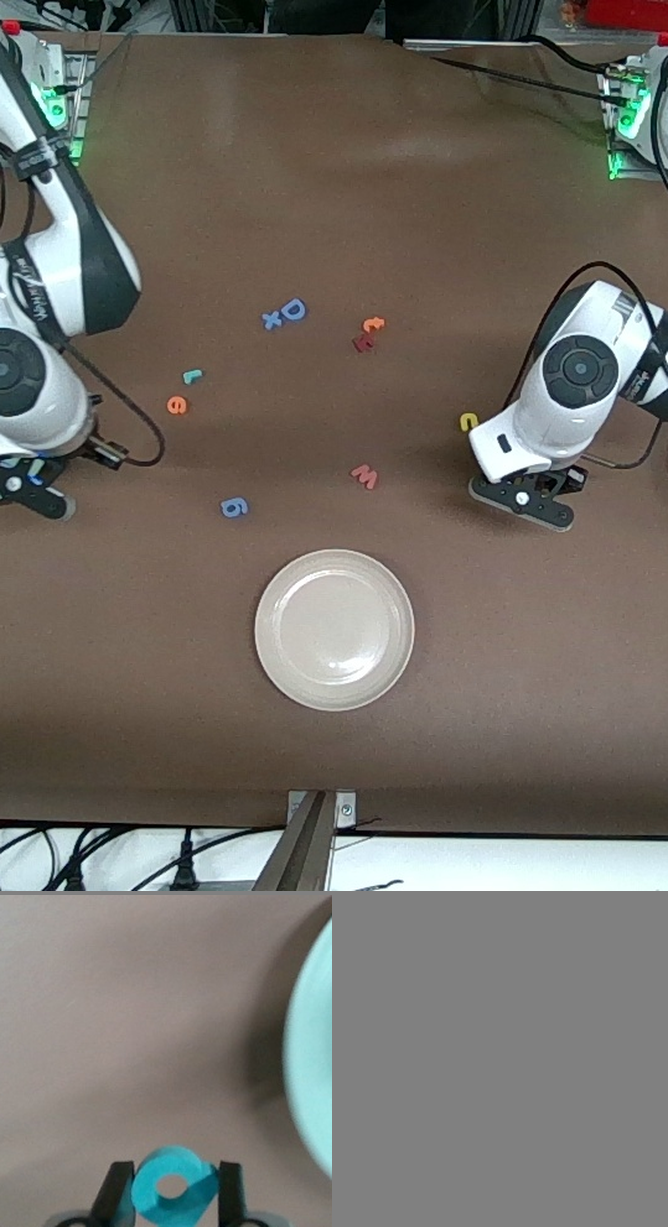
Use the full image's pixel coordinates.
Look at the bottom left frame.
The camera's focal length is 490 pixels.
Find the real distance, not the image one, between pixel (261, 1203) and pixel (92, 1104).
[A] 0.11 m
[B] 0.08 m
[C] 0.16 m
[D] 0.05 m
=> [A]
Is pixel (178, 1165) nearer to the camera than pixel (92, 1104), or the other way round?
[A] pixel (178, 1165)
[B] pixel (92, 1104)
=> [A]
Depth reading at pixel (270, 1185)?
[A] 0.18 m
[B] 0.28 m
[C] 0.11 m
[D] 0.07 m
=> [B]
Depth estimate for pixel (261, 1203), please.
[A] 0.15 m
[B] 0.28 m
=> [B]
Estimate the camera's range to pixel (55, 1143).
[A] 0.06 m
[B] 0.26 m
[C] 0.03 m
[D] 0.12 m
=> [B]
Where along the depth axis is pixel (89, 1104), counting from the camera?
[A] 0.11 m
[B] 0.26 m
[C] 0.17 m
[D] 0.07 m
=> [B]
Compute the norm of the vector from pixel (55, 1143) to pixel (89, 1104).
[A] 0.05 m
[B] 0.09 m
[C] 0.03 m
[D] 0.01 m
=> [C]
